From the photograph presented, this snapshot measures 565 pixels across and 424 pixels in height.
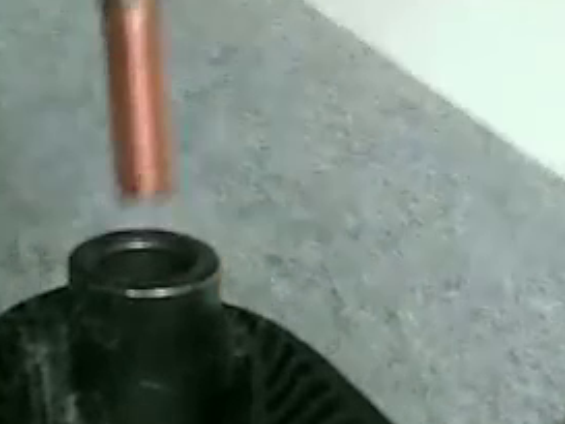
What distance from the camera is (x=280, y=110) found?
419 mm

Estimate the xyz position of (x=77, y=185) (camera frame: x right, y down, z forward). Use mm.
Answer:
(-71, -9, 318)

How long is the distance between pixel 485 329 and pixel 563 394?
3.3 centimetres

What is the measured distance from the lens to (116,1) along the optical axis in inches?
4.98

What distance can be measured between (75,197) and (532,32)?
267 mm

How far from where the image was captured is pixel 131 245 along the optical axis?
0.421 feet

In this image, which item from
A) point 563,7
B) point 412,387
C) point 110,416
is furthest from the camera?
point 563,7

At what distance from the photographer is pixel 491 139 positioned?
1.561 ft

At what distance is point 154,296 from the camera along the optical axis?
0.380 ft

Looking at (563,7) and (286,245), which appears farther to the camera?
(563,7)

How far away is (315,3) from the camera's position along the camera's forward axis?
544mm

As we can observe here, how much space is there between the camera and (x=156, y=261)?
0.128 meters

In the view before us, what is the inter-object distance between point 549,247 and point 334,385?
1.037 ft

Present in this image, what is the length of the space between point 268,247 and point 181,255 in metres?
0.206

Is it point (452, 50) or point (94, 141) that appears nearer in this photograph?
point (94, 141)

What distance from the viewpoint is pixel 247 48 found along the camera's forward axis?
45.9 cm

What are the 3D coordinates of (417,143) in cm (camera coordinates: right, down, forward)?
(6.3, -3.2, 44.4)

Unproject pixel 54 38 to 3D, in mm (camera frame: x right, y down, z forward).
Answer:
(-98, -75, 393)

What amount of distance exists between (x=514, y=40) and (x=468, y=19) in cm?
2.7

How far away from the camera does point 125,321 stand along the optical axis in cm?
11.6

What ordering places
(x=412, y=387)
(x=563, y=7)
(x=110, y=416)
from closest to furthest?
(x=110, y=416) → (x=412, y=387) → (x=563, y=7)

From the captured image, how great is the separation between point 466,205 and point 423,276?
6.6 cm
